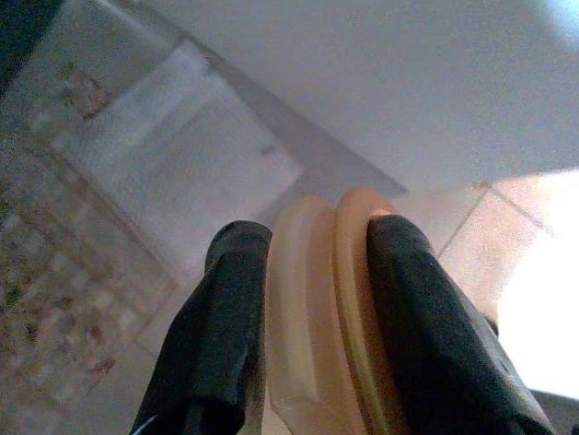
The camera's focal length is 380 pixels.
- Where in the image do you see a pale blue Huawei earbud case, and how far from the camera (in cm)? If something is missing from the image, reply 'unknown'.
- unknown
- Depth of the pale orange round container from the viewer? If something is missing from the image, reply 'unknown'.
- Approx. 6.6 centimetres.
